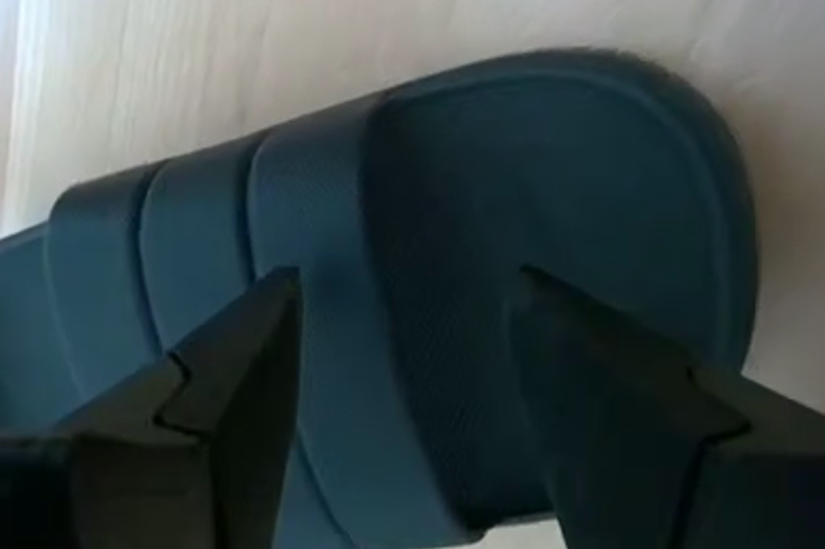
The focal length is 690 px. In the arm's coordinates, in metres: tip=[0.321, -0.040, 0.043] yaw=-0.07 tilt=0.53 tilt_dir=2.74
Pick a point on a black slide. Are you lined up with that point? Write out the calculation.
Black slide: pixel (549, 161)
Going straight down, the gripper lands at: (407, 281)
Error right in the picture ≈ 0.021 m
Error up in the picture ≈ 0.020 m
Picture right, in the arm's axes = (cos(yaw), sin(yaw)) = (cos(-0.07), sin(-0.07)) = (0.998, -0.070)
Picture up, in the arm's axes = (-sin(yaw), cos(yaw)) = (0.070, 0.998)
Move = error right × picture right + error up × picture up = 0.021 × (0.998, -0.070) + 0.020 × (0.070, 0.998) = (0.022, 0.018) m
New position = tip + move = (0.321, -0.040) + (0.022, 0.018) = (0.343, -0.022) m
Distance to move = √(0.022² + 0.018²) = 0.028 m
Lined up (within 0.02 m)? 0.028 ≥ 0.02, so no
